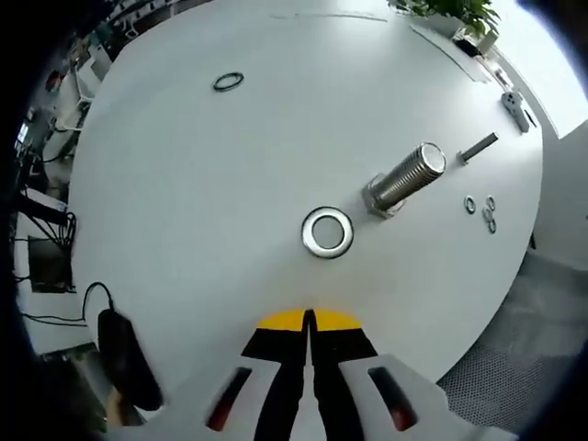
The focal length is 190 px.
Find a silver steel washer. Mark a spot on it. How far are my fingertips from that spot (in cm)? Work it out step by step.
Where the fingertips would meet: at (301, 296), depth ≈ 12.4 cm
Silver steel washer: at (325, 211), depth ≈ 13.5 cm
Ahead = object depth - fingertip depth = 13.5 - 12.4 = 1.1 cm
Right of the fingertips ≈ 1.7 cm
Down from the fingertips ≈ -5.7 cm
Distance = sqrt(ahead^2 + right^2 + down^2) = sqrt(1.1^2 + 1.7^2 + (-5.7)^2) = 6.0 cm
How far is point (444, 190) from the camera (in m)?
0.15
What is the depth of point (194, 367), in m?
0.10
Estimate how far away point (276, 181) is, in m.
0.14
